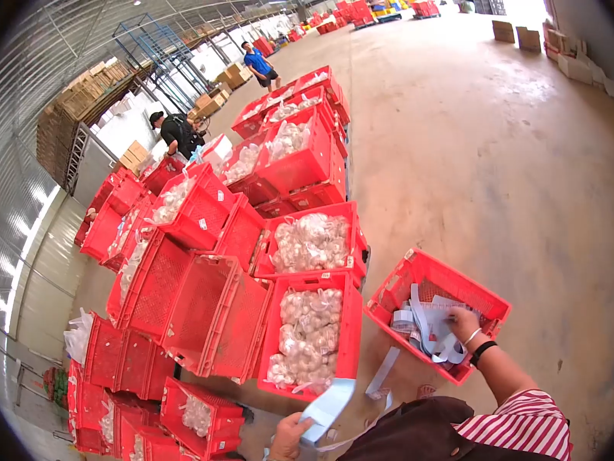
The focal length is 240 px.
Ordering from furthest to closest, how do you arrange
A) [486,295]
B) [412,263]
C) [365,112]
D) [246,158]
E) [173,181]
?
[365,112] > [246,158] > [173,181] > [412,263] > [486,295]

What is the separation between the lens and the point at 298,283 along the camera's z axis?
121.4 centimetres

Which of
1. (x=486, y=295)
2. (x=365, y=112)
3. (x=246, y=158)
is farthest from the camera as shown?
(x=365, y=112)

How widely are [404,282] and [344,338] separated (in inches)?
18.78

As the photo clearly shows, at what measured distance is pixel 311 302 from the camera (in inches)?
44.86

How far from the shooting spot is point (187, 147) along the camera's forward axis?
215.7cm

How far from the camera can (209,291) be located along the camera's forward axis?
1.327 m

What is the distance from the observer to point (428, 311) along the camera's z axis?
1.147 meters

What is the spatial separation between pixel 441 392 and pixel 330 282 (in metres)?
0.852

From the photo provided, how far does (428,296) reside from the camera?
3.970 feet

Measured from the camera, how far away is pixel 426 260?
1083 millimetres

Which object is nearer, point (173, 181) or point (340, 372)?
point (340, 372)

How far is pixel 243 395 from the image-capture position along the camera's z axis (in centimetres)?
130.6

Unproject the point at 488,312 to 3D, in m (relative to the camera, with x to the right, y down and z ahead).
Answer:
(0.909, 0.413, 0.867)

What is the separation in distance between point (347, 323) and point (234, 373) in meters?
0.618

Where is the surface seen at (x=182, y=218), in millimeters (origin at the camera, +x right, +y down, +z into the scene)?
(-609, -60, 1038)

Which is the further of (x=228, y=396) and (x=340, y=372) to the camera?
(x=228, y=396)

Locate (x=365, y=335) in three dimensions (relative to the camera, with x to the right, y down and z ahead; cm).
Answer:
(31.6, 57.0, 115.5)

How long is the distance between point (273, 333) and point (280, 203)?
0.957 metres

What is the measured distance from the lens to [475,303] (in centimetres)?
93.3

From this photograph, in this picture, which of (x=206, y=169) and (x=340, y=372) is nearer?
(x=340, y=372)

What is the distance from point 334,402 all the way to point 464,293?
3.045 ft

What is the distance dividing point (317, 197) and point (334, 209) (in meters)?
0.266
